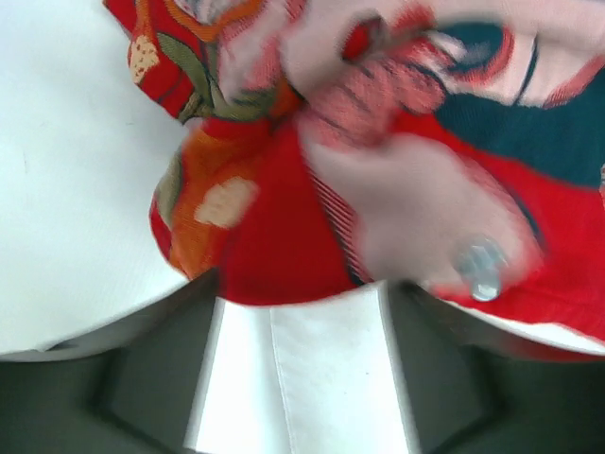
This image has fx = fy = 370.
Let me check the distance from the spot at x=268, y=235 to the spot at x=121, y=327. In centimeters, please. Approximately 7.0 cm.
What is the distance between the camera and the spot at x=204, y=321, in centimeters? 12.3 cm from the camera.
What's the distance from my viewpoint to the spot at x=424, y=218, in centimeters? 12.8 cm, roughly.
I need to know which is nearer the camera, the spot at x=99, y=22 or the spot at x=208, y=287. The spot at x=208, y=287, I think.
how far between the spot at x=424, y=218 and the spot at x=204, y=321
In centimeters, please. Roughly 8.3 cm in a straight line.
